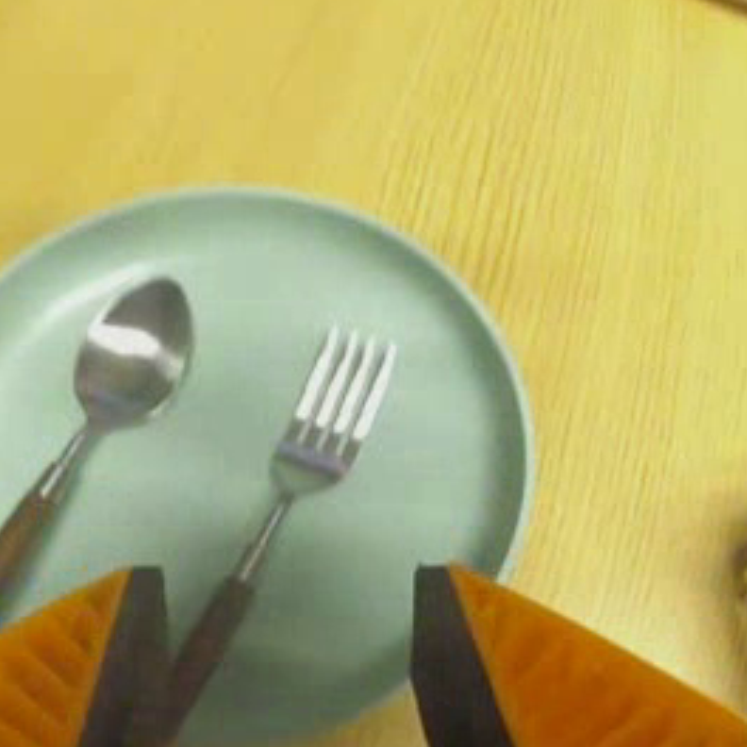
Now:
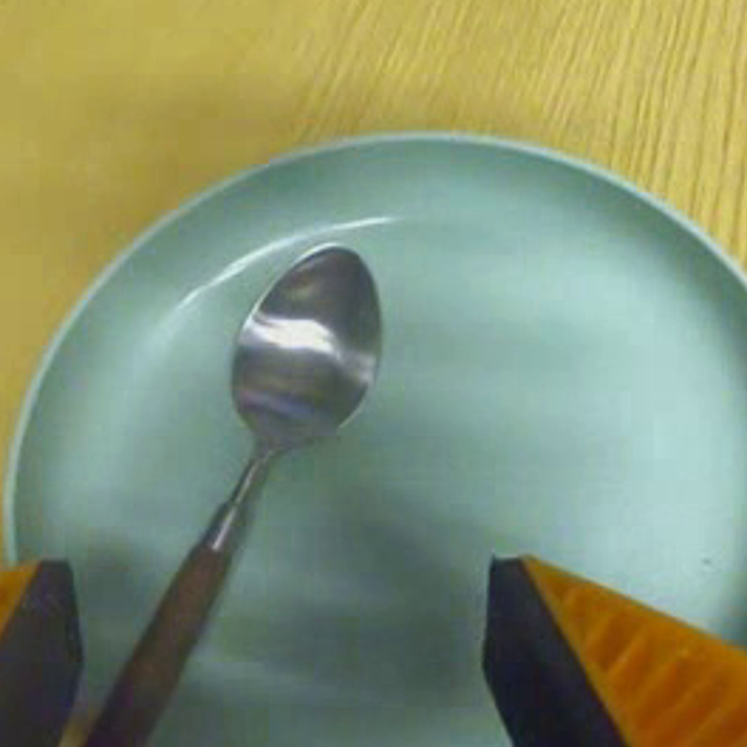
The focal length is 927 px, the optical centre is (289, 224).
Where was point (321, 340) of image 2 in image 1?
[144, 346]
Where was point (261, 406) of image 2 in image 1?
[94, 396]
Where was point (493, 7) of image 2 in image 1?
[294, 85]
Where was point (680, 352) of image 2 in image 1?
[423, 354]
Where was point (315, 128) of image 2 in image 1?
[144, 190]
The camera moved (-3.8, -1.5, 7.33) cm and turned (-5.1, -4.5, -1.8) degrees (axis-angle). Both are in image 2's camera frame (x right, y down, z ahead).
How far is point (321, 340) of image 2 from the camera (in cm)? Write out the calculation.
Same point in image 1: (144, 346)
Lens distortion: too large to triangulate
Depth ≈ 25.0 cm
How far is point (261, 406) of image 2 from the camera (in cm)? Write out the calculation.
Same point in image 1: (94, 396)
Lens distortion: too large to triangulate
Depth ≈ 24.4 cm
